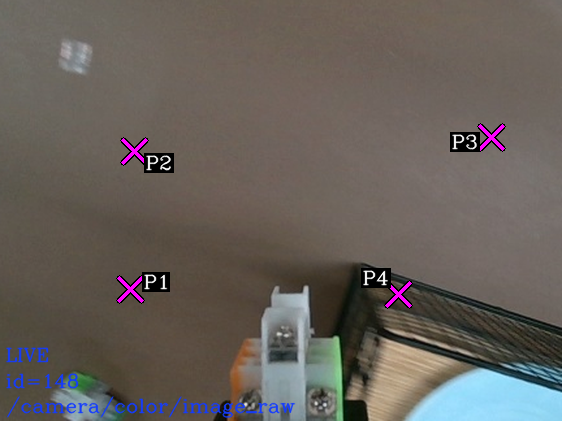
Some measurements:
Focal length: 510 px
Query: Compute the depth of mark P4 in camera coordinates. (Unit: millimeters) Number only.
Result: 452
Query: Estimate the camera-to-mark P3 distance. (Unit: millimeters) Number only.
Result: 478
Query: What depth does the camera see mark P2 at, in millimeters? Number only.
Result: 517
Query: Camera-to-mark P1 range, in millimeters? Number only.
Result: 525
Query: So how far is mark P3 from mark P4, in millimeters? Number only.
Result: 179
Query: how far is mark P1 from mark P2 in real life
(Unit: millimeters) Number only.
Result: 139
